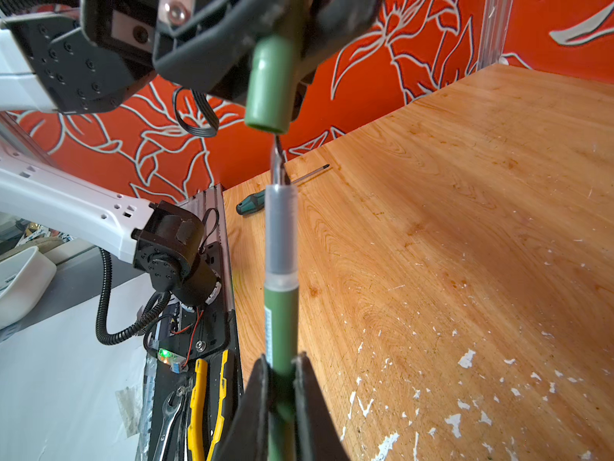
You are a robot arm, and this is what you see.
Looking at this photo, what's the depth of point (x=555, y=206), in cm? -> 35.7 centimetres
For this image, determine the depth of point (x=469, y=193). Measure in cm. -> 40.8 centimetres
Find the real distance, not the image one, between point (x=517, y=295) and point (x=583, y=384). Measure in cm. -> 7.9 centimetres
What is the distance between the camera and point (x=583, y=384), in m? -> 0.240 metres
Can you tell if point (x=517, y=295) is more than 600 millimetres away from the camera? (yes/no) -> no
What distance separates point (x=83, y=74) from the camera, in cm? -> 18.3 centimetres
